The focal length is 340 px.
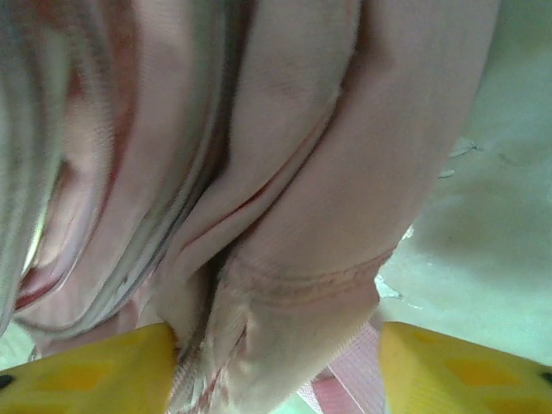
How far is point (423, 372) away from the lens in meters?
0.068

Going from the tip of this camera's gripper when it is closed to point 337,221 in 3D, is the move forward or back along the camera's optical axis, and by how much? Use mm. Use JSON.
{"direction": "back", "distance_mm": 21}

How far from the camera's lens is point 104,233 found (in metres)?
0.097

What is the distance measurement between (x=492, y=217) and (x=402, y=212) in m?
0.038

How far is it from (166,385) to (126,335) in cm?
1.7

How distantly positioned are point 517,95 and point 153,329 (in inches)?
4.18

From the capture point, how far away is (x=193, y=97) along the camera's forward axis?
0.239ft

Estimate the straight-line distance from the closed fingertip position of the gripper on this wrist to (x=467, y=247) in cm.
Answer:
6.3

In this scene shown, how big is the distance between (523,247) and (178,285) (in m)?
0.095

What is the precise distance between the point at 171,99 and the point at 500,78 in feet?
0.257

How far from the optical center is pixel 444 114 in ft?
0.236

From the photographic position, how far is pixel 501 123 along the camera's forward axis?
8.6 cm

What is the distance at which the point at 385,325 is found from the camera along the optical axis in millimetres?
90

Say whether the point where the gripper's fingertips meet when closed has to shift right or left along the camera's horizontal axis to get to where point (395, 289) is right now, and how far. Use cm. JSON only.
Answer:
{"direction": "right", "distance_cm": 4.2}

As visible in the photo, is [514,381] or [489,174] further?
[489,174]

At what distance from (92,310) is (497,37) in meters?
0.150

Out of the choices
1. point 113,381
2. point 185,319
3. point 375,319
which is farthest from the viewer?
point 375,319

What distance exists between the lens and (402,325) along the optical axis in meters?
0.086

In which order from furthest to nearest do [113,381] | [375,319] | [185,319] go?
1. [375,319]
2. [185,319]
3. [113,381]

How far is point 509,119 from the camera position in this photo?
84 millimetres

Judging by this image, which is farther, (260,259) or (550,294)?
(550,294)

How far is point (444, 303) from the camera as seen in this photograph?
0.374 feet

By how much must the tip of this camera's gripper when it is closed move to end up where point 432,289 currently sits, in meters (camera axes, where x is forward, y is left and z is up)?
(0.021, -0.052, 0.009)

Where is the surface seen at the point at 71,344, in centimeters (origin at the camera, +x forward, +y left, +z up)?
(14.4, 8.8, -5.8)

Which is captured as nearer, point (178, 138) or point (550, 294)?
point (178, 138)

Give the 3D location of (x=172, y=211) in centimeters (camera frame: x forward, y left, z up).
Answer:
(9.1, 2.8, 0.0)

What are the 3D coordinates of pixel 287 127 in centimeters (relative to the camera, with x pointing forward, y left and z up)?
(6.7, -0.2, 1.6)
